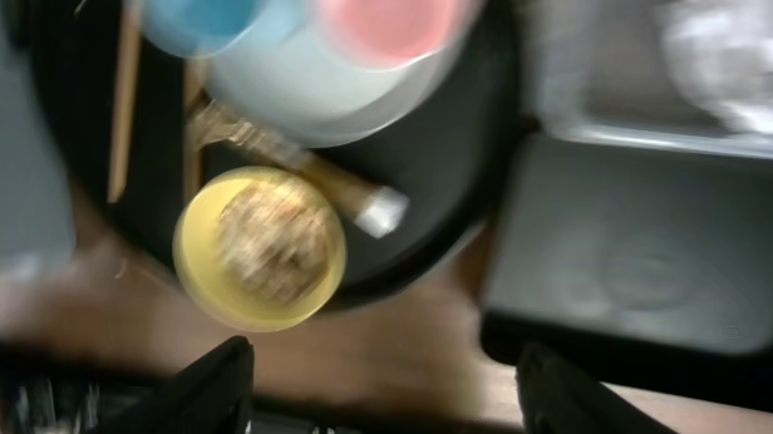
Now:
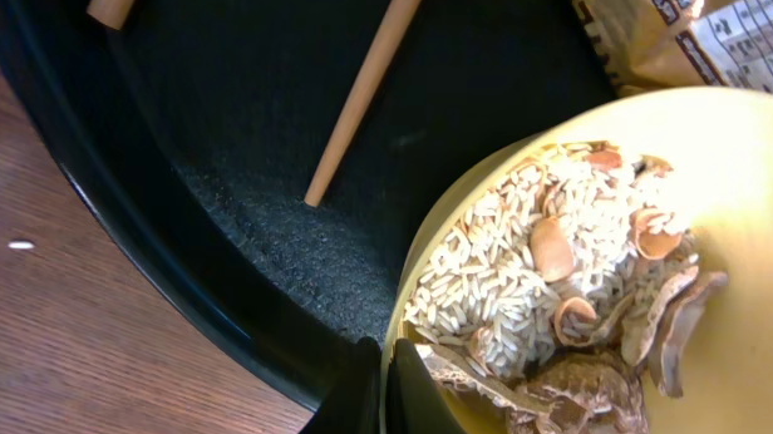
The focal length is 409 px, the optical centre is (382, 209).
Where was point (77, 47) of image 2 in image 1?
[114, 207]
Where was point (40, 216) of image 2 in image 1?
[123, 260]
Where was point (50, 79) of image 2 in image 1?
[110, 220]
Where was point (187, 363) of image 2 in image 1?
[184, 301]
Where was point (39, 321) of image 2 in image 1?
[134, 296]
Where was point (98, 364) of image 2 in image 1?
[156, 307]
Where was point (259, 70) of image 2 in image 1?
[166, 196]
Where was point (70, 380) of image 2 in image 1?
[150, 315]
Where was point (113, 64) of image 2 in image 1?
[126, 208]
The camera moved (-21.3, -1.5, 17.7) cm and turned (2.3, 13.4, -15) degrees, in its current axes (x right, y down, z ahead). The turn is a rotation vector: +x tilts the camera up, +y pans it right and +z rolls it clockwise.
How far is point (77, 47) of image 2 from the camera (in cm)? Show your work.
Same point in image 1: (114, 207)
Lens distortion: small
Without the rotation = (114, 207) rotated by (-2.3, -13.4, 15) degrees = (-38, 126)
Shift in x = -38 − 77 = -115 px
Pixels from centre = -38 − 382 = -420 px
Depth = (focal length × move right − pixels from centre × move ahead) ÷ shift = (409 × (-21.3) − (-420) × 17.7) ÷ (-115) = (-8711.7 − (-7434)) ÷ (-115) = -1277.7 ÷ (-115) = 11.1 cm
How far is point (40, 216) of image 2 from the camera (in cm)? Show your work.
Same point in image 1: (123, 260)
Lens distortion: small
Without the rotation = (123, 260) rotated by (-2.3, -13.4, 15) degrees = (-46, 191)
Shift in x = -46 − 40 = -86 px
Pixels from centre = -46 − 382 = -428 px
Depth = (focal length × move right − pixels from centre × move ahead) ÷ shift = (409 × (-21.3) − (-428) × 17.7) ÷ (-86) = (-8711.7 − (-7575.6)) ÷ (-86) = -1136.1 ÷ (-86) = 13.2 cm
